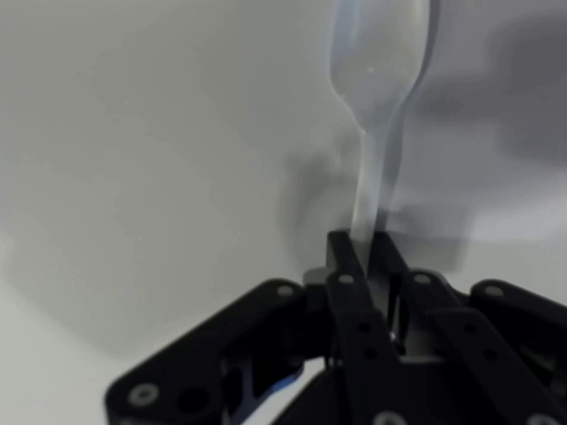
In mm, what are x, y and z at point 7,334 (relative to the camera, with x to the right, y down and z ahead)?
(-157, 70, 246)

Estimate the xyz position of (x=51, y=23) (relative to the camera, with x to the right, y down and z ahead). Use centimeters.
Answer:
(-8.8, -7.2, 16.4)

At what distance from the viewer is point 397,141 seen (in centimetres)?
16.5

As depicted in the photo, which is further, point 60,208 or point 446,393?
point 60,208

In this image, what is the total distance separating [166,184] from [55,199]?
0.183 feet

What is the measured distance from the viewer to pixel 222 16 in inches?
6.08

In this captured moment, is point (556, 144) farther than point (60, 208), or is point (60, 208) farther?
point (60, 208)

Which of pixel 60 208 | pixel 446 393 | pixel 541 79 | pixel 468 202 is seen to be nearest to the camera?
pixel 446 393

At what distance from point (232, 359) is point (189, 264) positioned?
0.11 meters

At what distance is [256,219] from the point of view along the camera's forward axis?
0.19 m

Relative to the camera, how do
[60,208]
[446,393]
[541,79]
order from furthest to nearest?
[60,208]
[541,79]
[446,393]

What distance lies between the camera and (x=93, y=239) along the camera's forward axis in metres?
0.21

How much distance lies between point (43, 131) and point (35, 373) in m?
0.16

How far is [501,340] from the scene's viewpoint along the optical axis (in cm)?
9.5

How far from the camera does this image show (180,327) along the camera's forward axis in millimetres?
224

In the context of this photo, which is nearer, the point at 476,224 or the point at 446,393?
the point at 446,393

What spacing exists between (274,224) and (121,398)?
11.5cm

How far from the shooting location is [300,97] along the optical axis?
163 mm

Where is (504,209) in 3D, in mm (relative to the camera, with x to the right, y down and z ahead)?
(87, -1, 172)

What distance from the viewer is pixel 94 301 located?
0.23 meters

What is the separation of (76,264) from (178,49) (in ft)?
0.39

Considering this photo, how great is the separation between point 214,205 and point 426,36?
0.345 ft

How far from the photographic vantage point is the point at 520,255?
181 millimetres
